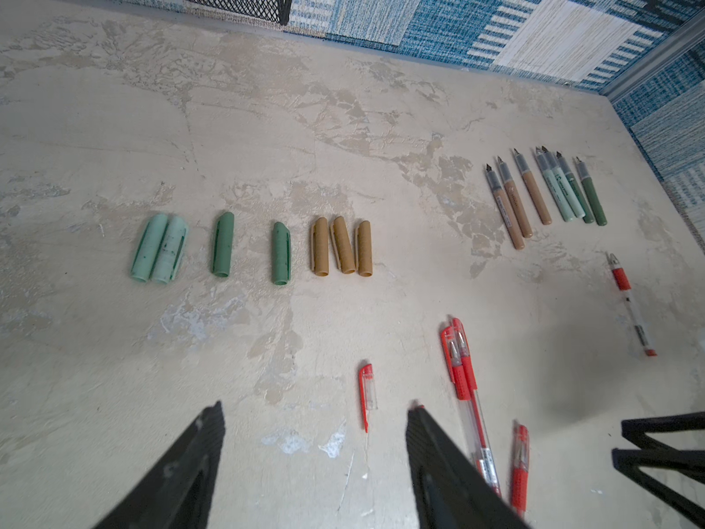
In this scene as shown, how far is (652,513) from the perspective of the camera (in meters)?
0.362

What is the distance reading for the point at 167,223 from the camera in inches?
9.87

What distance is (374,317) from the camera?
1.004 ft

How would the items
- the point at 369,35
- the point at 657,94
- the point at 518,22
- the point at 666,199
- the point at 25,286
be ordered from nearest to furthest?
1. the point at 25,286
2. the point at 369,35
3. the point at 518,22
4. the point at 666,199
5. the point at 657,94

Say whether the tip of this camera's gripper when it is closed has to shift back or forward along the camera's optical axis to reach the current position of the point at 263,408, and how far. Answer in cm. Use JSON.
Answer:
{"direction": "forward", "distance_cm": 14.2}

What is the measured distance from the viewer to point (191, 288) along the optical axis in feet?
0.795

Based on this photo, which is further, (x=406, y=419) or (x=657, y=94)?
(x=657, y=94)

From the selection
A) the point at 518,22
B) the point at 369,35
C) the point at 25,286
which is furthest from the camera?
the point at 518,22

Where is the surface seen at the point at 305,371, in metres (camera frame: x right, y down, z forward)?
(-0.043, 0.088, 0.260)

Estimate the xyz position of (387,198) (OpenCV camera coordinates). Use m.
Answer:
(0.039, -0.076, 0.367)

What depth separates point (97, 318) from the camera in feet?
0.681

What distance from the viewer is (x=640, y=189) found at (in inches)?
24.37

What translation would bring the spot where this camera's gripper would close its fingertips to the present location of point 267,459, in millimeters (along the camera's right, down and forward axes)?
(-54, 93, 133)

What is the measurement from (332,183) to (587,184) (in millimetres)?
451

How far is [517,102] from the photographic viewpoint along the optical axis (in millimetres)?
569

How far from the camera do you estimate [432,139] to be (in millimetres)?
439

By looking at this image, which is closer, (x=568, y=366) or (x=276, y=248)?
(x=276, y=248)

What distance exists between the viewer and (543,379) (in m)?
0.366

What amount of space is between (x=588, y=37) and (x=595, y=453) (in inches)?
26.28

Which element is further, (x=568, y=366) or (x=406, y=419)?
(x=568, y=366)

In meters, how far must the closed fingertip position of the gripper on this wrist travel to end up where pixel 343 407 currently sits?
0.183

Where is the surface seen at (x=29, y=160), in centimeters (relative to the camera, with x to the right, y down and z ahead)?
(-28.1, -8.5, 22.1)

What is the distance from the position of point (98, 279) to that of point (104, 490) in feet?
0.459

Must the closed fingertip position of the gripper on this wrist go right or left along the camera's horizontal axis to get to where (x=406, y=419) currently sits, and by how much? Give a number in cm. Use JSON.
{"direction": "right", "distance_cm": 6.0}

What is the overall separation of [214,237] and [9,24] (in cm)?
29.8

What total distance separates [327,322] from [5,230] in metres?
0.273

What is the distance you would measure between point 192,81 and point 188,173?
119mm
